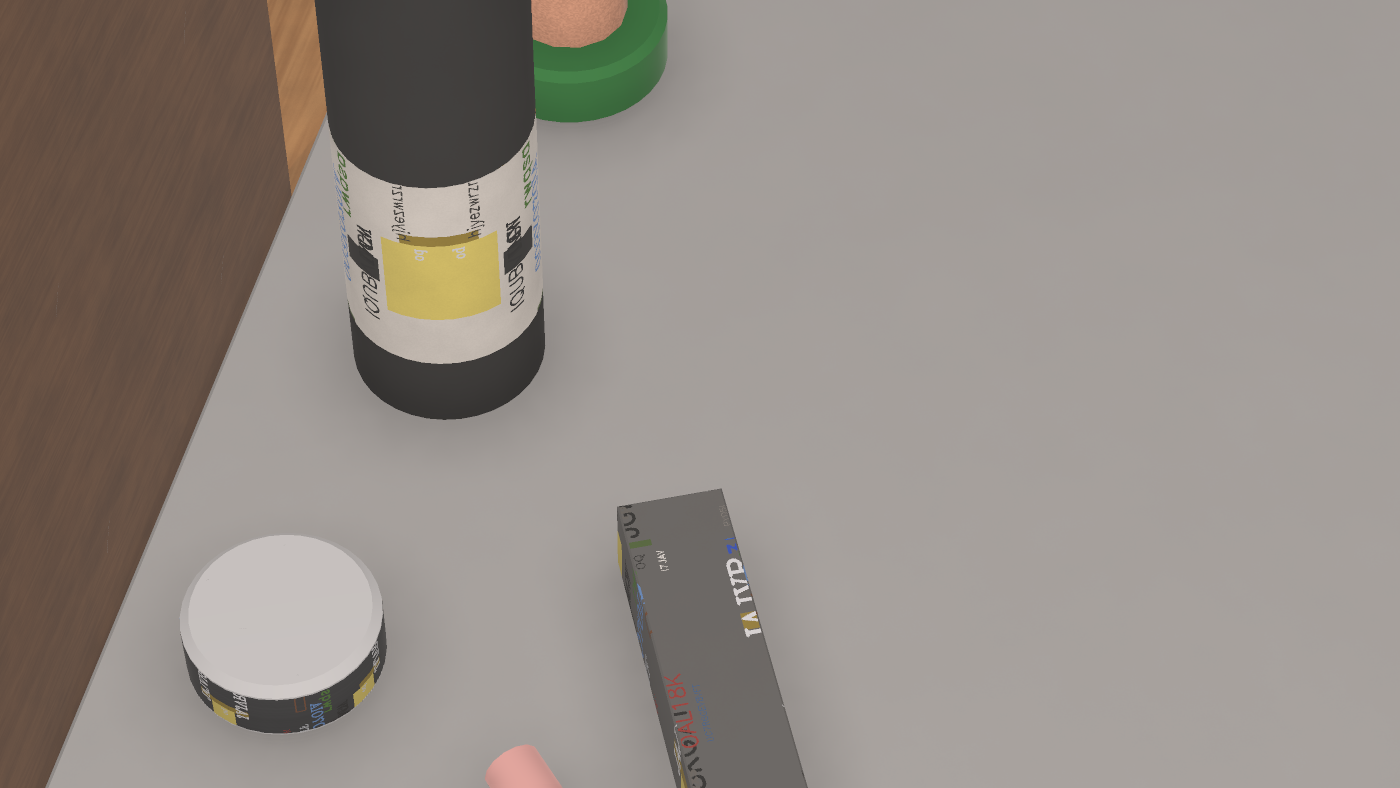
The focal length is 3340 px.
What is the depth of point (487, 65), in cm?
134.6
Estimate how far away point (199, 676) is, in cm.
139.1
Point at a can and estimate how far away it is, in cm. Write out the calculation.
Position in the image: (283, 633)
Opposite edges: (183, 644), (384, 622)
Apparent span = √((384 − 183)² + (644 − 622)²) = 202 px
Real span ≈ 8.4 cm
Depth = focal length × real span / apparent span = 3340 × 8.4 / 202 = 138.9 cm
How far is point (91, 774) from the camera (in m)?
1.39
